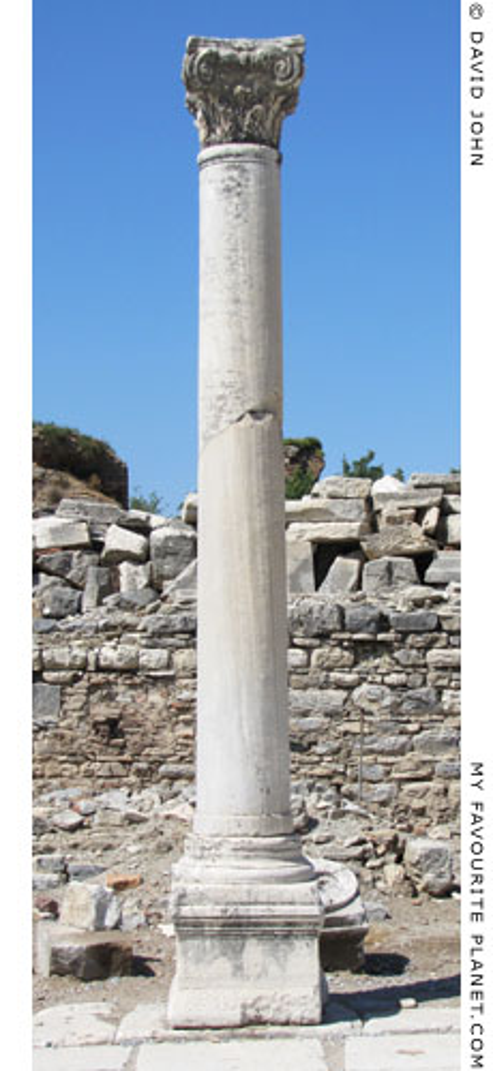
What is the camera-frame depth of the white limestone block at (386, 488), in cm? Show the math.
Edges: (371, 488), (405, 487)
Physical size parallel to the image plane ≈ 36.1 cm
Size in the image = √((405 − 371)² + (488 − 487)²) = 34 px
Focal length ≈ 1300 px
Distance = focal length × physical size ÷ size in the image = 1300 × 36.1 ÷ 34 = 1380.3 cm
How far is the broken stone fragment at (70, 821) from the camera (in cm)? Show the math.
Edges: (52, 821), (84, 821)
Physical size parallel to the image plane ≈ 27.5 cm
Size in the image = 84 − 52 = 32 px
Distance = focal length × physical size ÷ size in the image = 1300 × 27.5 ÷ 32 = 1117.2 cm
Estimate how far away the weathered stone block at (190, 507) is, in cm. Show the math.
Edges: (190, 492), (190, 525)
Physical size parallel to the image plane ≈ 35.2 cm
Size in the image = 525 − 492 = 33 px
Distance = focal length × physical size ÷ size in the image = 1300 × 35.2 ÷ 33 = 1386.7 cm
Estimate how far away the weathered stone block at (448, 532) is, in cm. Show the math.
Edges: (449, 514), (449, 546)
Physical size parallel to the image plane ≈ 32.9 cm
Size in the image = 546 − 514 = 32 px
Distance = focal length × physical size ÷ size in the image = 1300 × 32.9 ÷ 32 = 1336.6 cm
